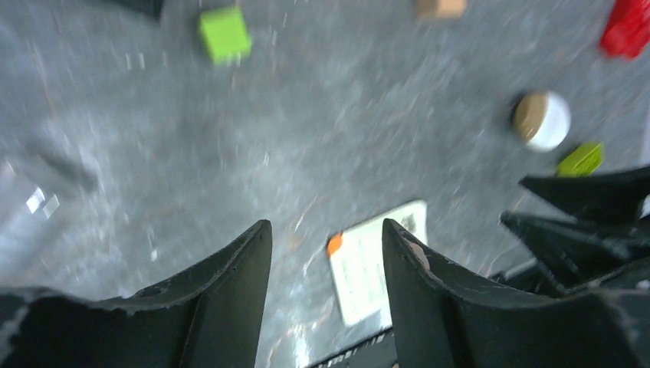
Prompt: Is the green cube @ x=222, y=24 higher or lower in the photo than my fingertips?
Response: The green cube @ x=222, y=24 is higher in the photo.

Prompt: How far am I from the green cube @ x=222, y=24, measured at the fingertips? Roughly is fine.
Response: Close to 14 cm.

